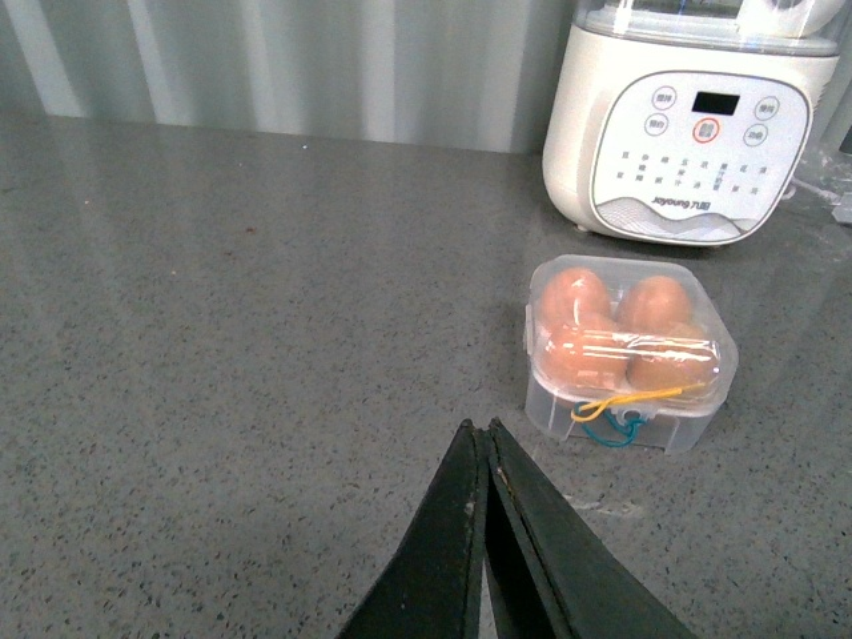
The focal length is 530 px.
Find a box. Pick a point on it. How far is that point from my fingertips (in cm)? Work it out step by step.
Where the fingertips would meet: pixel (472, 439), depth ≈ 10.2 cm
Box: pixel (626, 333), depth ≈ 26.5 cm
Ahead = object depth - fingertip depth = 26.5 - 10.2 = 16.3 cm
Right of the fingertips ≈ 9.1 cm
Down from the fingertips ≈ -1.9 cm
Distance = √(ahead² + right² + down²) = √(16.3² + 9.1² + (-1.9)²) = 18.8 cm
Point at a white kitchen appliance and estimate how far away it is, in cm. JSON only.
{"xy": [687, 99], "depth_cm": 39.3}
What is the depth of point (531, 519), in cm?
7.2
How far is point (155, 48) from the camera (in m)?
0.666
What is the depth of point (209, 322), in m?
0.360
